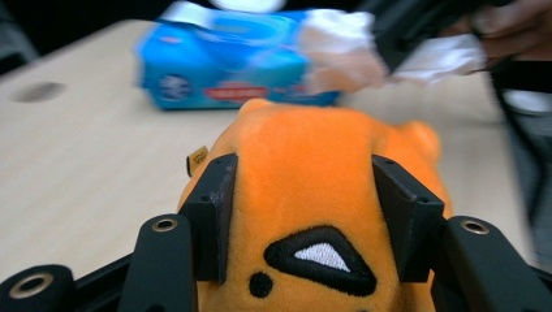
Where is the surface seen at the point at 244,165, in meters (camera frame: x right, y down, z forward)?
(-0.010, 0.003, 0.092)

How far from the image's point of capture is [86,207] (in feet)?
0.729

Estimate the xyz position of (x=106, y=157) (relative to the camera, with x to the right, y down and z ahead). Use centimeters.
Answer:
(-15.9, 0.2, 26.3)

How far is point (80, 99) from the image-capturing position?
341mm

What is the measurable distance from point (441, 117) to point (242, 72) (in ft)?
0.662

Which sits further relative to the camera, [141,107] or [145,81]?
[141,107]

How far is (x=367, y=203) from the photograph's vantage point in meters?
0.087

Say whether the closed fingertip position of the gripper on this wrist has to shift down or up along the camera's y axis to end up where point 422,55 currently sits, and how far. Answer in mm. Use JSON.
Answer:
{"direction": "up", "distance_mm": 56}

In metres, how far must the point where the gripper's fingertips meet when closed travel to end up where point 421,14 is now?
0.090

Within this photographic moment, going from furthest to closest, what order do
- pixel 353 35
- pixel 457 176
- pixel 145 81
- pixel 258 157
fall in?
pixel 145 81 > pixel 457 176 > pixel 353 35 > pixel 258 157

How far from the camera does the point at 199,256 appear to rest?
0.074m

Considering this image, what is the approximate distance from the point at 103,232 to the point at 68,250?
0.024m

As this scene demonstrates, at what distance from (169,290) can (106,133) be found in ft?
0.956

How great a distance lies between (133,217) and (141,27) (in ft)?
1.409

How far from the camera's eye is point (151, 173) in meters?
0.245

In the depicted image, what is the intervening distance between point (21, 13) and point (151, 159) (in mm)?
1957

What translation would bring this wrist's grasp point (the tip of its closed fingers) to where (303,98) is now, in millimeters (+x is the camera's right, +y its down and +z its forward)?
(19, -67, 176)

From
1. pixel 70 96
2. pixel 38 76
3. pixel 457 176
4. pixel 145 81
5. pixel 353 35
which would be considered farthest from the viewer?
pixel 38 76

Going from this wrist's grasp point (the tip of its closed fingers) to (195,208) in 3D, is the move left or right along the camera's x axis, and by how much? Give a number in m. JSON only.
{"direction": "left", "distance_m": 0.030}

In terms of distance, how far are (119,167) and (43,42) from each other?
1.969 metres

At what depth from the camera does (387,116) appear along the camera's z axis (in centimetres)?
28.5

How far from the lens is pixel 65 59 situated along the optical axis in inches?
17.00

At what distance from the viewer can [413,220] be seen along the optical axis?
73 mm

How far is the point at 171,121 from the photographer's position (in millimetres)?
299

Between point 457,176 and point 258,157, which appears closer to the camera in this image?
point 258,157

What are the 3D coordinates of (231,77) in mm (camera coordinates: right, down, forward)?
(-44, -77, 274)

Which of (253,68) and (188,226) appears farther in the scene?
(253,68)
